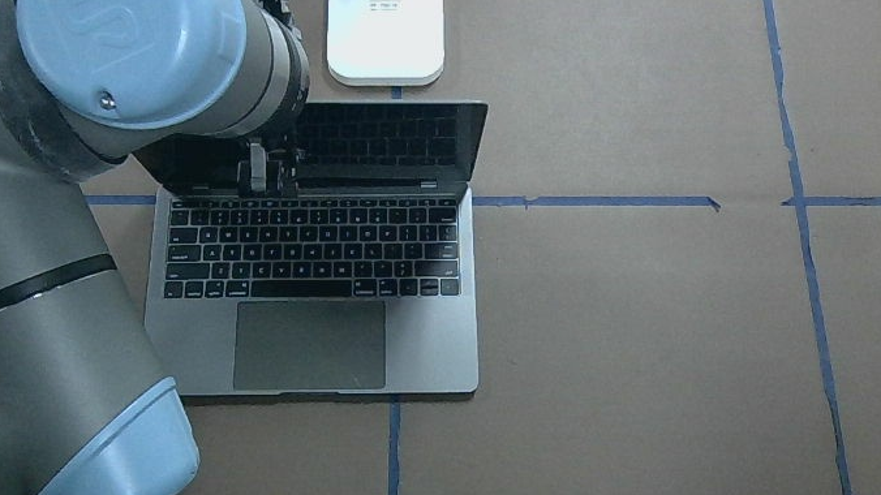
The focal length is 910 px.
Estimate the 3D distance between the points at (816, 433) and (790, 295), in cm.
13.3
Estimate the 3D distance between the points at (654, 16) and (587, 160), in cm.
19.5
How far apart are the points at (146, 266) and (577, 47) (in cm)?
49.9
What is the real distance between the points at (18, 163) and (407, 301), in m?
0.507
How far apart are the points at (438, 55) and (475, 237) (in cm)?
20.4
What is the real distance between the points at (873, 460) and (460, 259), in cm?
41.3
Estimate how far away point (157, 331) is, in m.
0.834
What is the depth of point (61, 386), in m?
0.375
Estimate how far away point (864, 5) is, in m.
0.985
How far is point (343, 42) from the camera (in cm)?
93.6
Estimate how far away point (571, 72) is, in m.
0.950
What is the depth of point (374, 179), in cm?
89.5
